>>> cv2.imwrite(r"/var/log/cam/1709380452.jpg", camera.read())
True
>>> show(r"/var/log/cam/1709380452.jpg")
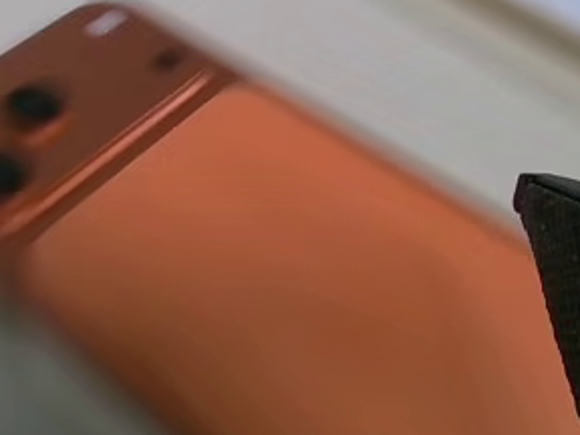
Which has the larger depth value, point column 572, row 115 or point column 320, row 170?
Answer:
point column 572, row 115
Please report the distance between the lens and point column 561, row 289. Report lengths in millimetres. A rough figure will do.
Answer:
101 mm
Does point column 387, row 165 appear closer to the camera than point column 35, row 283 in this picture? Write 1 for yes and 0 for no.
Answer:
0
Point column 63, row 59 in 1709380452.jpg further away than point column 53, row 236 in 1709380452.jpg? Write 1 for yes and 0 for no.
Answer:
1
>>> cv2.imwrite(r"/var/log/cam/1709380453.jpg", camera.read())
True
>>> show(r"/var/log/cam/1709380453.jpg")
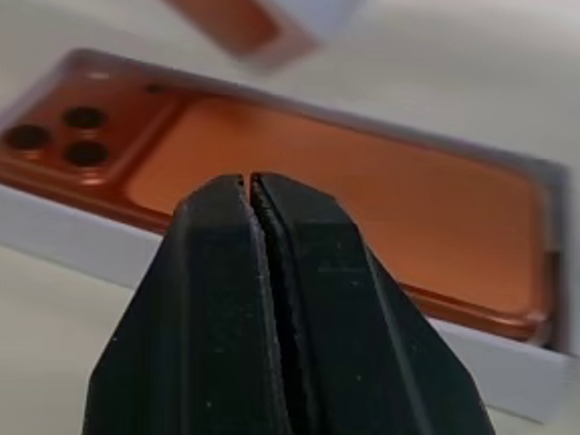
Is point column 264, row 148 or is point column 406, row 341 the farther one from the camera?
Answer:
point column 264, row 148
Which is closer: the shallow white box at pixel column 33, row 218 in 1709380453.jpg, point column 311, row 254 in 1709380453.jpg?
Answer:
point column 311, row 254 in 1709380453.jpg
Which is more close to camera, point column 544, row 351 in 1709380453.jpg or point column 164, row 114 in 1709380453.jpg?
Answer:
point column 544, row 351 in 1709380453.jpg
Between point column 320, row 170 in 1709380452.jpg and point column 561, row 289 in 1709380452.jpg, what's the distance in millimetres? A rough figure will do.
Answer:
66 mm
